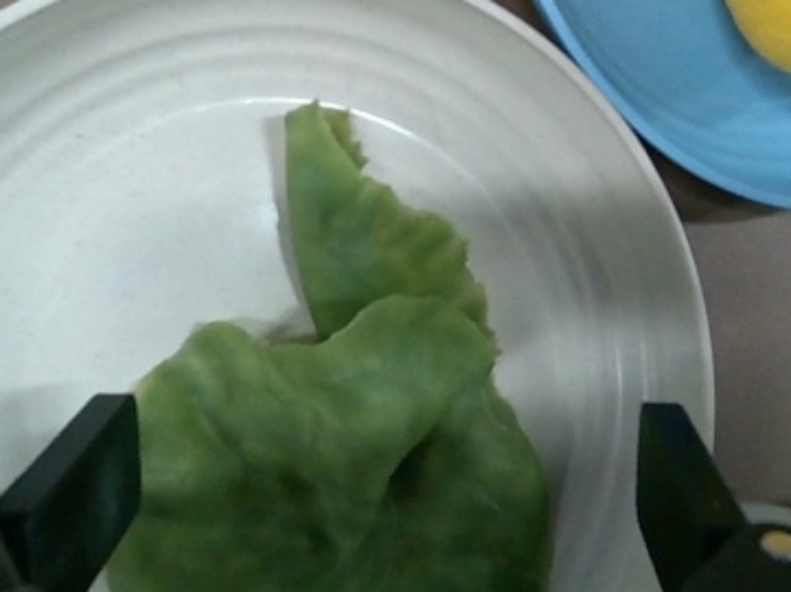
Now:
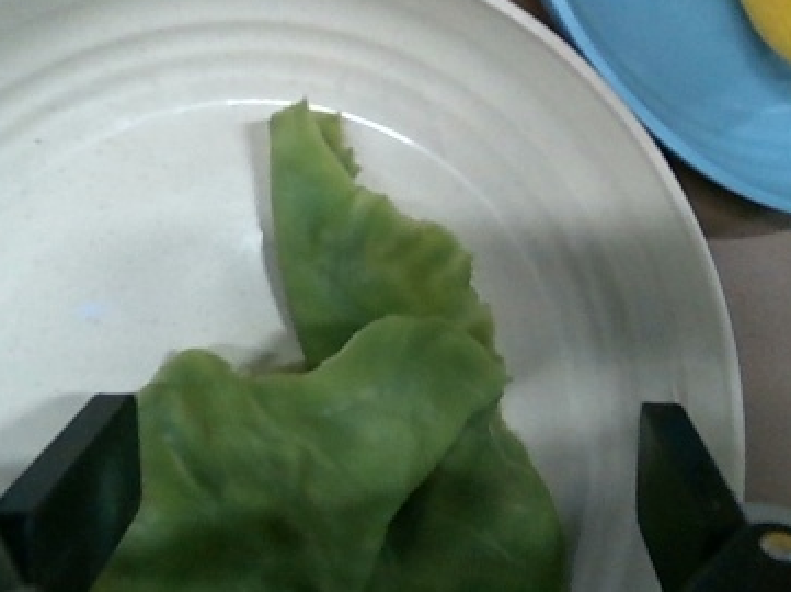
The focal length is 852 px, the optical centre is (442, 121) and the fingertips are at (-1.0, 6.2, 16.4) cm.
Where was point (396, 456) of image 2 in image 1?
[397, 418]
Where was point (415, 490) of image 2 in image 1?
[413, 447]
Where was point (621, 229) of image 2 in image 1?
[606, 216]
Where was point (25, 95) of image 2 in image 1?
[67, 95]
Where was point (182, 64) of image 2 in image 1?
[207, 65]
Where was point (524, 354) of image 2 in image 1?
[515, 327]
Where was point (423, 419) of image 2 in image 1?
[422, 386]
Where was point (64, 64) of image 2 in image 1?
[102, 67]
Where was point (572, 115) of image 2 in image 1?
[562, 112]
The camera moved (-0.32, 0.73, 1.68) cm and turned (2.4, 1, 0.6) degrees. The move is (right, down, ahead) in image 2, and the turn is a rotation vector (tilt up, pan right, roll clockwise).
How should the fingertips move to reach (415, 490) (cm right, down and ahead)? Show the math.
In image 1: (413, 447)
Lens distortion: small, but the shift is too small to rely on once the turn is undone
Estimated depth ~ 16.3 cm
Right of the camera = (x - centre x) * depth / focal length = (415 - 442) * 16.3 / 852 = -0.5 cm
Down from the camera = (y - centre y) * depth / focal length = (490 - 121) * 16.3 / 852 = 7.1 cm
Offset = (right, down, depth) - fingertips = (-0.5, 7.1, 16.3) - (-1.0, 6.2, 16.4) = (0.5, 0.9, -0.1) cm
Would closing now pinch that exact spot? yes
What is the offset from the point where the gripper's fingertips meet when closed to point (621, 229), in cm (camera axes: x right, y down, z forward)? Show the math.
In image 1: (606, 216)
Lens distortion: small
With the camera's turn undone = (606, 216) rotated by (-2.4, -1, -0.6) degrees = (593, 250)
Shift in x = 593 - 621 = -28 px
Pixels from centre = 593 - 442 = 151 px
Depth = (focal length * move right - pixels from centre * move ahead) / shift = (852 * (-0.32) - 151 * 1.68) / (-28) = (-272.64 - 253.68) / (-28) = -526.32 / (-28) = 18.8 cm
Right of the camera = (x - centre x) * depth / focal length = (621 - 442) * 18.8 / 852 = 3.9 cm
Down from the camera = (y - centre y) * depth / focal length = (229 - 121) * 18.8 / 852 = 2.4 cm
Offset = (right, down, depth) - fingertips = (3.9, 2.4, 18.8) - (-1.0, 6.2, 16.4) = (4.9, -3.8, 2.4) cm
Would closing now pinch that exact spot? no
